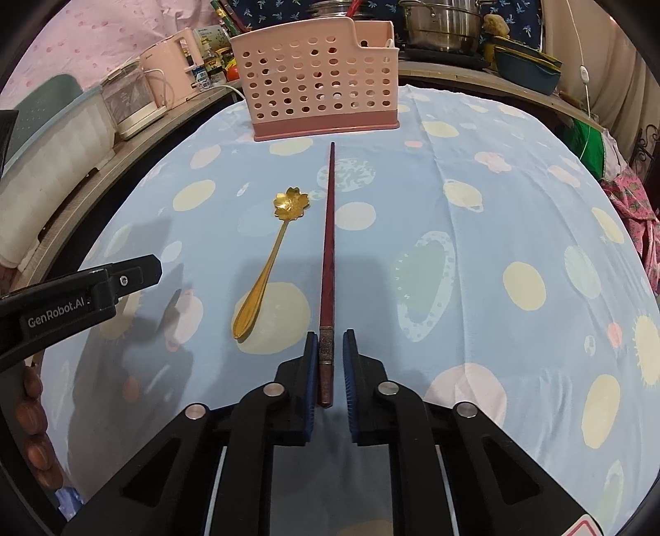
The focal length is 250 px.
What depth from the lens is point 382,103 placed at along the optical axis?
0.243 metres

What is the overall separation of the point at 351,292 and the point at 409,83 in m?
0.639

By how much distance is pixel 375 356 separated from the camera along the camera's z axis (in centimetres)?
11.9

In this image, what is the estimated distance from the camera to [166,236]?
0.198 meters

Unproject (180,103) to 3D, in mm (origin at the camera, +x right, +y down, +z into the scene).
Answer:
(-443, -511, 522)

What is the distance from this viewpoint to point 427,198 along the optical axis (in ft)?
0.583

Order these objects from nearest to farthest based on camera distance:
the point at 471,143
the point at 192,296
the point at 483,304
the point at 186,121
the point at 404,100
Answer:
1. the point at 483,304
2. the point at 192,296
3. the point at 471,143
4. the point at 404,100
5. the point at 186,121

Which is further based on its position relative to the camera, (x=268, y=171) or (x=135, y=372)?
(x=268, y=171)

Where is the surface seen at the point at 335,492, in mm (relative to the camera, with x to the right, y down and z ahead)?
(2, 94, 83)

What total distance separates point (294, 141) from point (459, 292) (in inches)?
9.26

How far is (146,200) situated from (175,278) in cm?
17.3

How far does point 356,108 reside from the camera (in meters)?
0.247

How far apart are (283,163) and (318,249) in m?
0.124

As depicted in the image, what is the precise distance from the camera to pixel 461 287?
0.437ft

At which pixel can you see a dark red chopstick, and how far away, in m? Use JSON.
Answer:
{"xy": [328, 247], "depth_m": 0.159}

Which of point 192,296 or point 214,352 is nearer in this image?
point 214,352

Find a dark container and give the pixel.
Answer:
[527, 62]

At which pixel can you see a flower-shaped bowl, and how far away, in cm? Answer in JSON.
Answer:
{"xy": [272, 256], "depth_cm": 16.5}

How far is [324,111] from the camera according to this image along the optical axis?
250mm

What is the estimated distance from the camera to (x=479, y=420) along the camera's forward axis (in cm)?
5.8

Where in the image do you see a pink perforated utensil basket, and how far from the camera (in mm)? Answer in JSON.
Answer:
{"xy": [317, 92], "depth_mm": 231}
